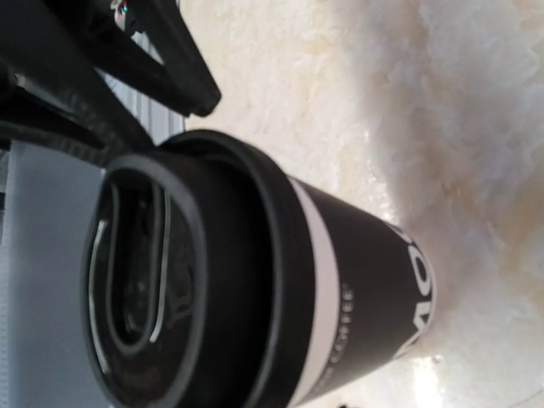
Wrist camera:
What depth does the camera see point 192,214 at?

The depth is 8.9 centimeters.

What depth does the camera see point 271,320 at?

The depth is 8.6 centimeters.

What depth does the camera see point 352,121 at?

The depth is 22.0 centimeters.

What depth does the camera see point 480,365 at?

The depth is 15.6 centimeters.

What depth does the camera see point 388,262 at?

The depth is 13.3 centimeters.

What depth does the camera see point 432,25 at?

The depth is 19.6 centimeters.

